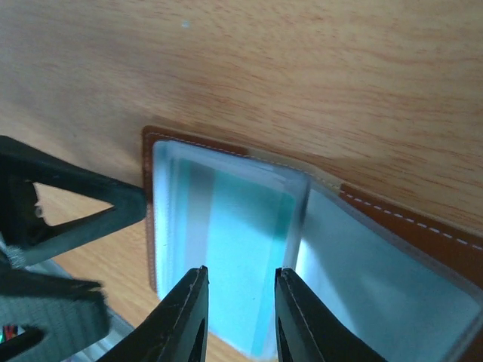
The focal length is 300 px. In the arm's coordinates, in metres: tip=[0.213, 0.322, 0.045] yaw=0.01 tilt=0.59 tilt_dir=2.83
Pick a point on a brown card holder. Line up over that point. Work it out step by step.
Brown card holder: pixel (450, 244)
Going straight down, the gripper lands at: (274, 252)
Error right in the image ≈ 0.055 m
Error up in the image ≈ 0.012 m
Image right, in the arm's axes = (cos(yaw), sin(yaw)) = (cos(0.01), sin(0.01)) = (1.000, 0.010)
Image up, in the arm's axes = (-sin(yaw), cos(yaw)) = (-0.010, 1.000)
Move = error right × image right + error up × image up = 0.055 × (1.000, 0.010) + 0.012 × (-0.010, 1.000) = (0.055, 0.013) m
Goal = tip + move = (0.213, 0.322) + (0.055, 0.013) = (0.268, 0.335) m
Distance to move = √(0.055² + 0.013²) = 0.057 m
Lined up to begin with (within 0.02 m)? 0.057 ≥ 0.02, so no
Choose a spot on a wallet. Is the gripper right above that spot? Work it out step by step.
Wallet: pixel (238, 210)
Going straight down, the gripper lands at: (274, 252)
Error right in the image ≈ -0.016 m
Error up in the image ≈ 0.014 m
Image right, in the arm's axes = (cos(yaw), sin(yaw)) = (cos(0.01), sin(0.01)) = (1.000, 0.010)
Image up, in the arm's axes = (-sin(yaw), cos(yaw)) = (-0.010, 1.000)
Move = error right × image right + error up × image up = -0.016 × (1.000, 0.010) + 0.014 × (-0.010, 1.000) = (-0.016, 0.014) m
Goal = tip + move = (0.213, 0.322) + (-0.016, 0.014) = (0.197, 0.336) m
Distance to move = √((-0.016)² + 0.014²) = 0.021 m
Lined up (within 0.02 m)? 0.021 ≥ 0.02, so no
